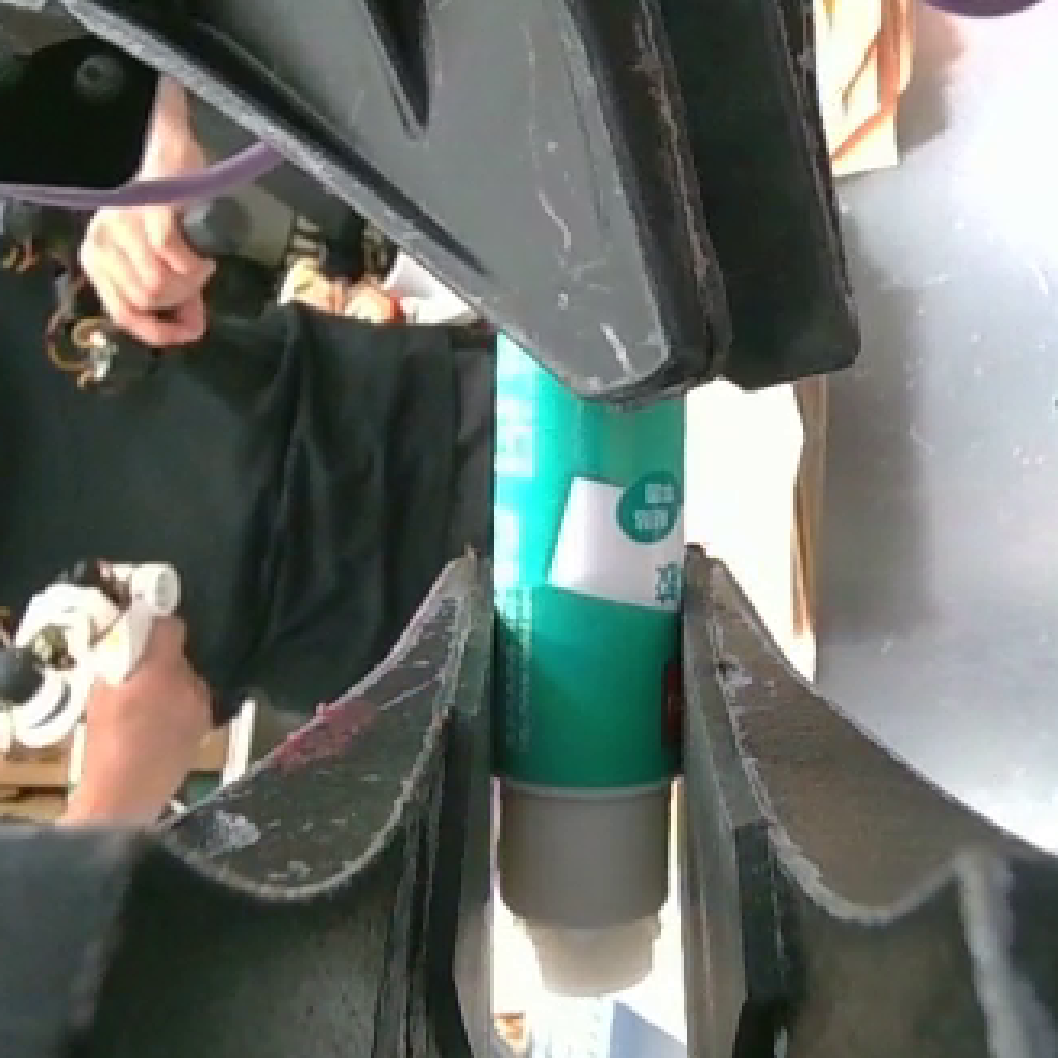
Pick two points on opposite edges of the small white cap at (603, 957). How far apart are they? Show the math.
True size ≈ 1.1 cm
Edge pixels: (538, 961), (654, 955)
Apparent size = sqrt((654 - 538)^2 + (961 - 955)^2) = 116 px
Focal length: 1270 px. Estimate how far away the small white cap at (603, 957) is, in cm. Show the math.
Distance = focal length * true size / apparent size = 1270 * 1.1 / 116 = 12.0 cm
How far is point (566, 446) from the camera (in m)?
0.121
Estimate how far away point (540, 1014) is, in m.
0.814
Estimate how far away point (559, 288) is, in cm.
10.7
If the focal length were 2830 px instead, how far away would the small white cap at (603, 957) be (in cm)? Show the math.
Distance = focal length * true size / apparent size = 2830 * 1.1 / 116 = 26.8 cm
